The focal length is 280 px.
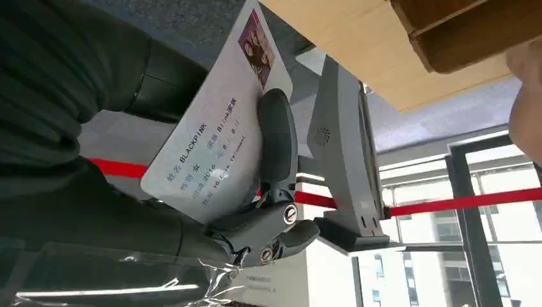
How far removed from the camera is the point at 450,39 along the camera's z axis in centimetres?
18.0

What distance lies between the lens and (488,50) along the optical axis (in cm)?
16.2

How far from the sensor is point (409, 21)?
0.531ft

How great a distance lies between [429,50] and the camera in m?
0.186

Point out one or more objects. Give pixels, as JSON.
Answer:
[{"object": "ID card", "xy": [214, 137]}]

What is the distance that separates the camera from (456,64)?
0.173 m

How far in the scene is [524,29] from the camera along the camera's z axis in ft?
0.502
